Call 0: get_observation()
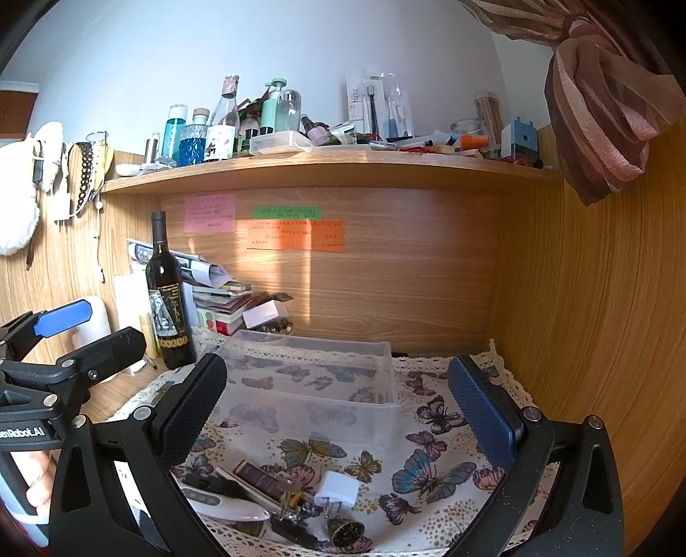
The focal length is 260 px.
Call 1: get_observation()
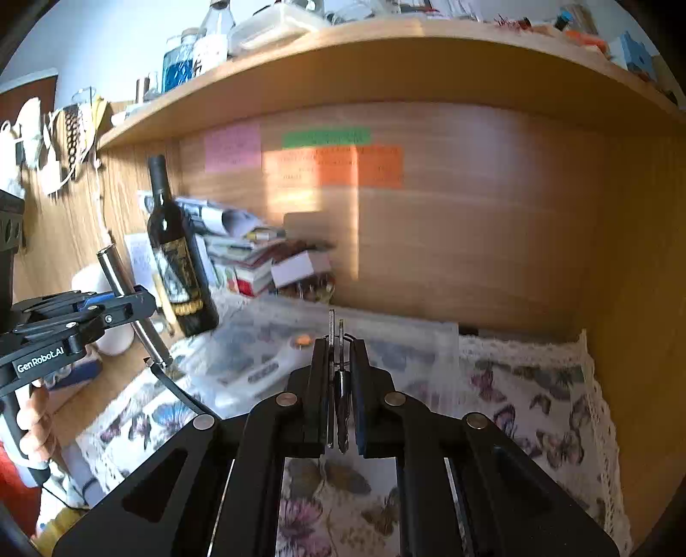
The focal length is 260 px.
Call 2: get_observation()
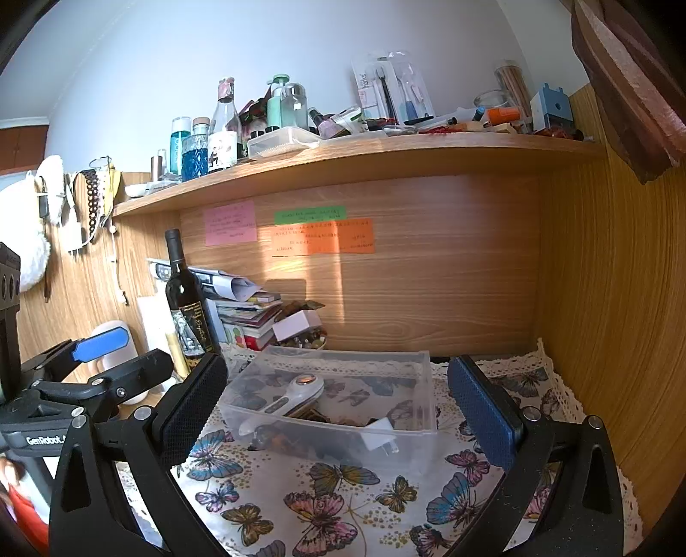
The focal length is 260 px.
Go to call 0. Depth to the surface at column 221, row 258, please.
The distance between the lens and the surface at column 221, row 258 is 0.548 m.
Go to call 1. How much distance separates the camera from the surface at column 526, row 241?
Seen from the camera, the surface at column 526, row 241 lies at a depth of 0.303 m.
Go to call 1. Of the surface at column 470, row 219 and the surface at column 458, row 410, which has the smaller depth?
Depth-wise, of the surface at column 470, row 219 and the surface at column 458, row 410, the nearer is the surface at column 458, row 410.
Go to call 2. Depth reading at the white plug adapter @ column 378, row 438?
The white plug adapter @ column 378, row 438 has a depth from the camera of 0.223 m.
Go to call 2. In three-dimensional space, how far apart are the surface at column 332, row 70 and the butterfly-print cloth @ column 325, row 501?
The segment joining the surface at column 332, row 70 and the butterfly-print cloth @ column 325, row 501 has a length of 0.679 m.
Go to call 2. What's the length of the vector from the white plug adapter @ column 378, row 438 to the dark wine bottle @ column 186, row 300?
As the crow flies, the white plug adapter @ column 378, row 438 to the dark wine bottle @ column 186, row 300 is 0.349 m.
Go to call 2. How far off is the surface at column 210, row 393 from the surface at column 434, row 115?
Taking depth into account, the surface at column 434, row 115 and the surface at column 210, row 393 are 0.452 m apart.
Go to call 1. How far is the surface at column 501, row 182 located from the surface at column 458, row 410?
The distance separating the surface at column 501, row 182 and the surface at column 458, row 410 is roughly 0.290 m.
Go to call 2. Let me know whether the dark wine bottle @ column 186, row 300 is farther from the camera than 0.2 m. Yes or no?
yes
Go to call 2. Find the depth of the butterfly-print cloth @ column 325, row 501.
The camera sees the butterfly-print cloth @ column 325, row 501 at a depth of 0.203 m.
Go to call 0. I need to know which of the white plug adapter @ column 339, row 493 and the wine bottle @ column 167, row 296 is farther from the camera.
Between the white plug adapter @ column 339, row 493 and the wine bottle @ column 167, row 296, the greater distance from the camera belongs to the wine bottle.
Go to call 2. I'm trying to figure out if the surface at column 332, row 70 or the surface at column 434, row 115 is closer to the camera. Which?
In the comparison between the surface at column 332, row 70 and the surface at column 434, row 115, the closer to the camera is the surface at column 434, row 115.
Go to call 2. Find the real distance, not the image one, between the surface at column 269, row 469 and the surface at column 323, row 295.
The surface at column 323, row 295 lies at a distance from the surface at column 269, row 469 of about 0.334 m.
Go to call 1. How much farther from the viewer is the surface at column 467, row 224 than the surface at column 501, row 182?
The range offset of the surface at column 467, row 224 beyond the surface at column 501, row 182 is 0.047 m.
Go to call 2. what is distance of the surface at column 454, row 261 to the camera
In camera coordinates, the surface at column 454, row 261 has a depth of 0.428 m.
